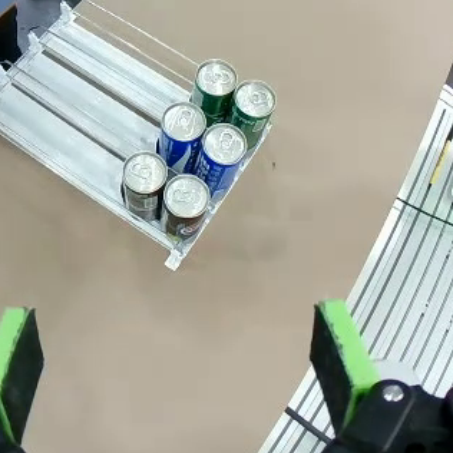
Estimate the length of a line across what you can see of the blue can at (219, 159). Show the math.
Real size ≈ 4.7 cm
Opposite edges: (201, 154), (239, 166)
Apparent size = √((239 − 201)² + (166 − 154)²) = 40 px
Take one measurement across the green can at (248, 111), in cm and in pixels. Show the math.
Real size ≈ 4.4 cm
Opposite edges: (234, 104), (267, 120)
Apparent size = √((267 − 234)² + (120 − 104)²) = 37 px
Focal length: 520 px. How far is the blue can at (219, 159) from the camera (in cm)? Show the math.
Distance from the camera = focal length × real size / apparent size = 520 × 4.7 / 40 = 61.1 cm
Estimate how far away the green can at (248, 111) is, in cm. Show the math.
Distance from the camera = focal length × real size / apparent size = 520 × 4.4 / 37 = 61.8 cm
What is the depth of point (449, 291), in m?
0.81
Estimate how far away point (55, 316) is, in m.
0.63
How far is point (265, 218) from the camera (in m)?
0.70
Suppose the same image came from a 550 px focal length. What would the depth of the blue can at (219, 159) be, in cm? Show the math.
Distance from the camera = focal length × real size / apparent size = 550 × 4.7 / 40 = 64.6 cm
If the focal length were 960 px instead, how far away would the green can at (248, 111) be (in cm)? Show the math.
Distance from the camera = focal length × real size / apparent size = 960 × 4.4 / 37 = 114.2 cm
